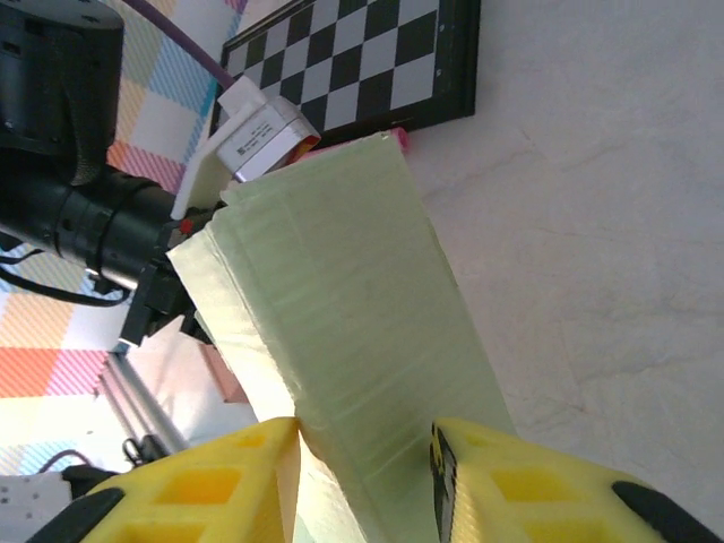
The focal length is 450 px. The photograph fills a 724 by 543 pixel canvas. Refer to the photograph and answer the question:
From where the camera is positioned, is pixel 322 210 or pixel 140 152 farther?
pixel 140 152

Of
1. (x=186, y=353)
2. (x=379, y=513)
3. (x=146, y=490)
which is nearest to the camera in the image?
(x=146, y=490)

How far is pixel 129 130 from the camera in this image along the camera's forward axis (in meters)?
0.671

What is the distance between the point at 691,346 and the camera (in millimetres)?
251

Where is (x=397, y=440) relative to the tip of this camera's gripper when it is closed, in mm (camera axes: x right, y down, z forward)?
(8, 3, 7)

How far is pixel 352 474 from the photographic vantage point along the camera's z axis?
9.2 centimetres

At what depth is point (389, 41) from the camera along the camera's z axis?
1.288 ft

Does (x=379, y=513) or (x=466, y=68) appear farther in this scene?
(x=466, y=68)

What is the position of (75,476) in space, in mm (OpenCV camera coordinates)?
(-296, 214, 462)

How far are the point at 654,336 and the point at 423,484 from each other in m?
0.231

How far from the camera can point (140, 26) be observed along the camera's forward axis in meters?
0.634

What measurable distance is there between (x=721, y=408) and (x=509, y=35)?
0.305m

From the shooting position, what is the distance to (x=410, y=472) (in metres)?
0.099

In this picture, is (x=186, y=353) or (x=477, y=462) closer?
(x=477, y=462)

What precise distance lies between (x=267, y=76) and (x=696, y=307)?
46.7 centimetres

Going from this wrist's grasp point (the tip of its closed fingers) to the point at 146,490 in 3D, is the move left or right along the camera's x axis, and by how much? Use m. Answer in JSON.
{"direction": "left", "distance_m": 0.032}

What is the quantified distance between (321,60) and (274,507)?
1.502ft

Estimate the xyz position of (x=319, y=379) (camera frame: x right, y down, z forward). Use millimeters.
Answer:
(-8, 22, 91)

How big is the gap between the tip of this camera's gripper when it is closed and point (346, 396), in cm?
1.0

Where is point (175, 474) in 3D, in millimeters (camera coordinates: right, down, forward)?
(-28, 32, 69)

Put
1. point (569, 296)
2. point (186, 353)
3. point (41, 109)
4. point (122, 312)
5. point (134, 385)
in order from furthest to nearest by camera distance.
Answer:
point (122, 312)
point (134, 385)
point (186, 353)
point (569, 296)
point (41, 109)

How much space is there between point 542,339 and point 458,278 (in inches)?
3.16

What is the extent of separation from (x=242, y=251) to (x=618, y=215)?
0.281 metres

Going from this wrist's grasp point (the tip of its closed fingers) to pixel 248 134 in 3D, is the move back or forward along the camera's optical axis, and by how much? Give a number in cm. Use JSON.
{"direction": "forward", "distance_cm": 10.8}

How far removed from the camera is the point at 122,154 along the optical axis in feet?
2.218

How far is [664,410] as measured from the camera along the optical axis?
0.254 meters

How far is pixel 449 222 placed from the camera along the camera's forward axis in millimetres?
369
